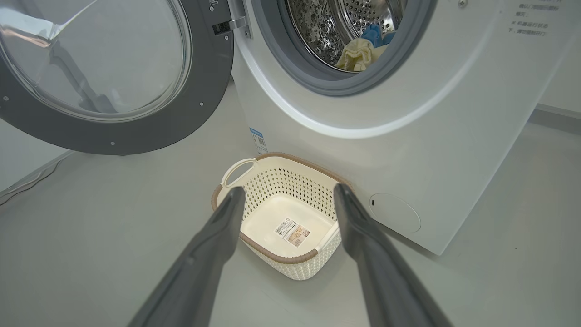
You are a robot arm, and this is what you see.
What depth does the camera see pixel (x=118, y=106) at?
[1] 69.9 cm [2] 40.4 cm
2
What is the depth value of pixel (x=355, y=315)?
[1] 79.7 cm [2] 10.0 cm [3] 39.9 cm [4] 20.0 cm
3
Along the viewing direction, how far away is pixel (x=527, y=277)?
[1] 104.2 cm [2] 39.4 cm [3] 169.5 cm [4] 64.1 cm
2
Ranking pixel (x=376, y=106) and pixel (x=303, y=113) by distance from the camera, which comes out farther?
[1] pixel (x=376, y=106) [2] pixel (x=303, y=113)
2
i need the depth for pixel (x=89, y=167)
[1] 92.4 cm [2] 45.9 cm [3] 185.9 cm [4] 374.0 cm
1
Can you tell how far pixel (x=349, y=116) is from the camera?
[1] 83.2 cm [2] 346.4 cm [3] 169.7 cm [4] 40.8 cm
4
